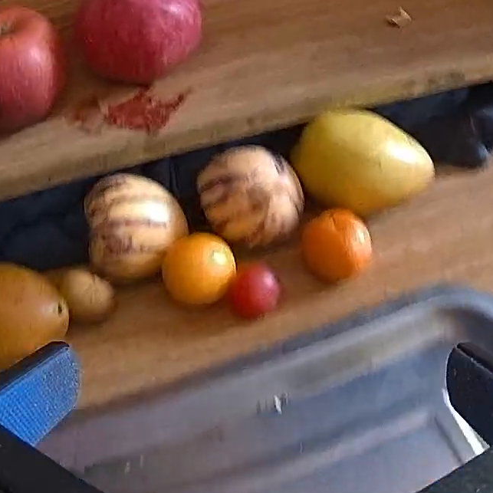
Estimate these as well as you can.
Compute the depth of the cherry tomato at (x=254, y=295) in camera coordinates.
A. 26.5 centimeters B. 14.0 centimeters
A
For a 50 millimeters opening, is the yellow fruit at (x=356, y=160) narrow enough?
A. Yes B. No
B
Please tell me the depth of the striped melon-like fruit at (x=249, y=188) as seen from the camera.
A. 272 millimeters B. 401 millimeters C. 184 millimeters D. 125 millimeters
A
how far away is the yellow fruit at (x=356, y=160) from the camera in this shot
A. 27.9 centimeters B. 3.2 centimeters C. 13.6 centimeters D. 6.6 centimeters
A
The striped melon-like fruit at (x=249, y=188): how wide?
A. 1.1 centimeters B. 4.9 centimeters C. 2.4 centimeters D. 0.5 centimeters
B
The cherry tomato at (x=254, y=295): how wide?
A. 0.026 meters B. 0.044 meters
A
